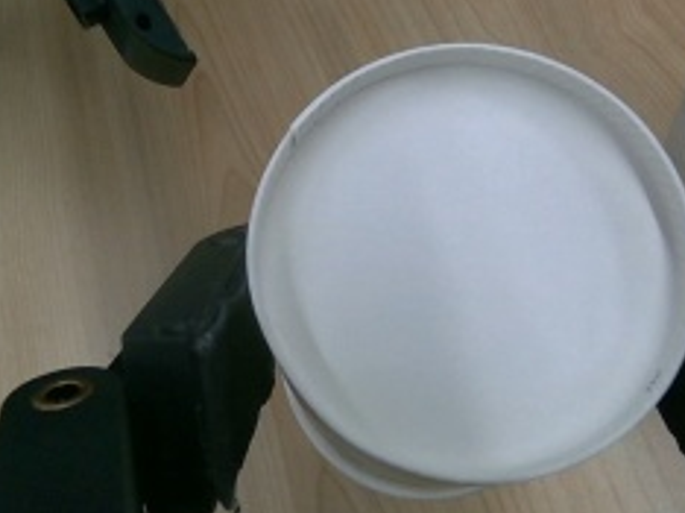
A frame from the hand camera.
[request] Can you tell whether the white paper cup near (475, 271) is broader than 0.031 metres?
[reply] Yes
[request] How far is the white paper cup near (475, 271) from me, looking through this camera?
[reply] ~0.077 metres
